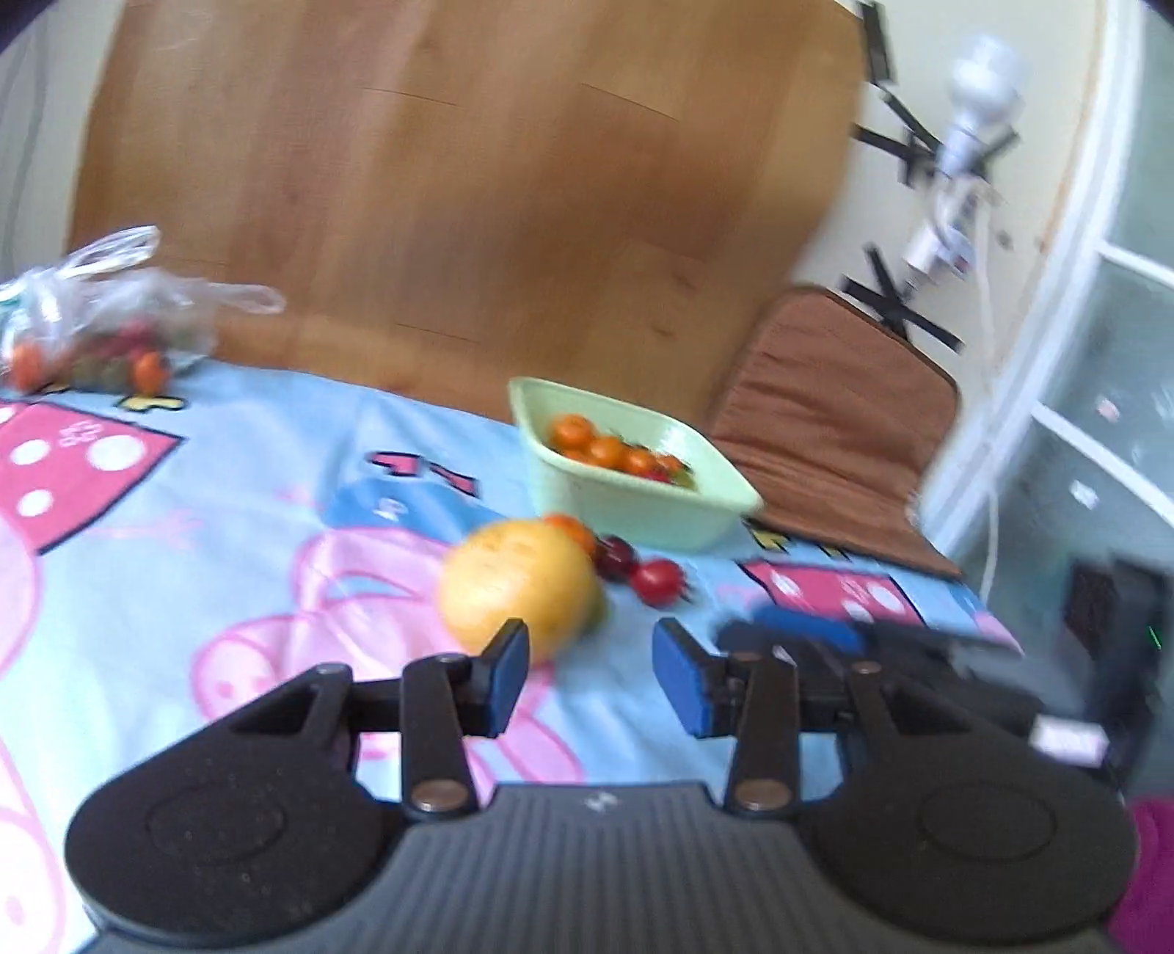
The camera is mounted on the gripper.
range to the orange tomato at pixel (572, 432) = 0.444 meters
width of the big yellow-orange fruit = 0.063 meters
farther target (the big yellow-orange fruit, the light green bowl) = the light green bowl
